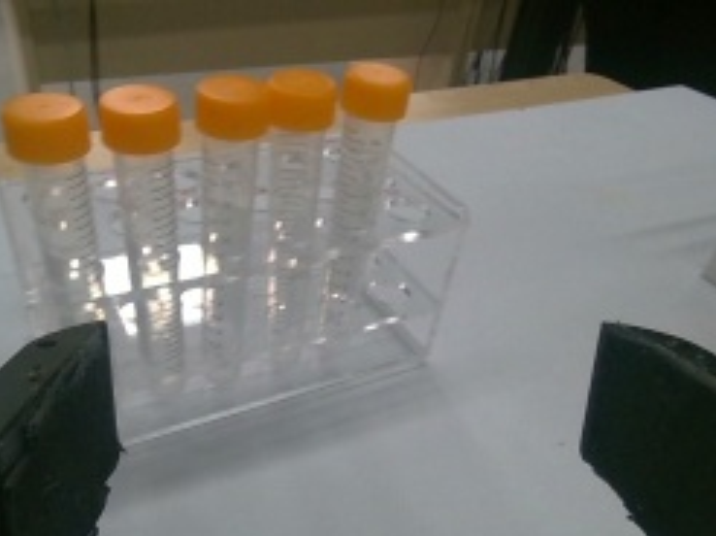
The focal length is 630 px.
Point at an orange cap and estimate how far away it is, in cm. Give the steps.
Location: (42, 115)
Opposite edges: (4, 129), (88, 129)
Size in pixels = 88 - 4 = 84 px
Real size ≈ 2.0 cm
Distance = focal length × real size / size in pixels = 630 × 2.0 / 84 = 15.0 cm
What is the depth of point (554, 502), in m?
0.23
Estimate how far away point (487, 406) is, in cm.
25.9
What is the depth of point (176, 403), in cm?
23.2
